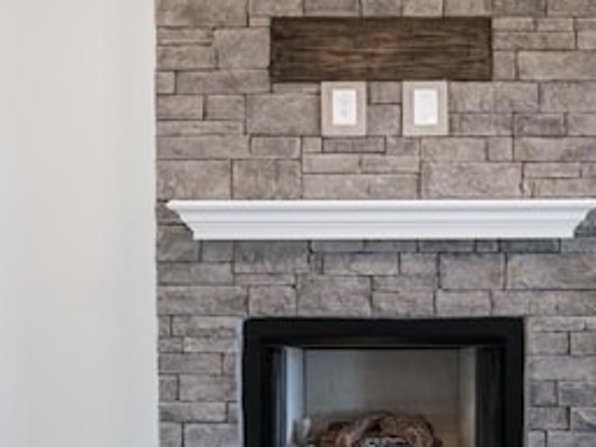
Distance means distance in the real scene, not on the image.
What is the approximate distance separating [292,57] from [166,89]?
43cm

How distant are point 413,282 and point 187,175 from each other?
2.72ft

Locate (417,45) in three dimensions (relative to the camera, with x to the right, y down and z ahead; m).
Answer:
(0.40, -0.59, 3.91)

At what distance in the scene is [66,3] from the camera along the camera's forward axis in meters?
4.39

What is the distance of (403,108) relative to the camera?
12.8ft

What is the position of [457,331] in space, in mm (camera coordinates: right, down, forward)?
(537, 364, 3924)

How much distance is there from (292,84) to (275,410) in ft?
3.65

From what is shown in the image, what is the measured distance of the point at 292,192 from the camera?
3919 millimetres

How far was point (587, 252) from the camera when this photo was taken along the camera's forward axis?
3.90 meters

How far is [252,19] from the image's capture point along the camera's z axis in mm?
3944

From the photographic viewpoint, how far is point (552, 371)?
12.8ft

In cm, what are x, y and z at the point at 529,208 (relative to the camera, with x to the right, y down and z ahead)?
(74, -5, 372)

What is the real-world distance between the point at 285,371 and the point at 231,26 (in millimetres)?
1198

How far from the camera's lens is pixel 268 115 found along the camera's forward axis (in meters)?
3.94

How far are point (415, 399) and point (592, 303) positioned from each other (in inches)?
30.4

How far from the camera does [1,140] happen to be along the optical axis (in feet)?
14.5

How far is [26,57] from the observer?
173 inches

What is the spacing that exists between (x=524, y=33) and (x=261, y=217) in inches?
42.1
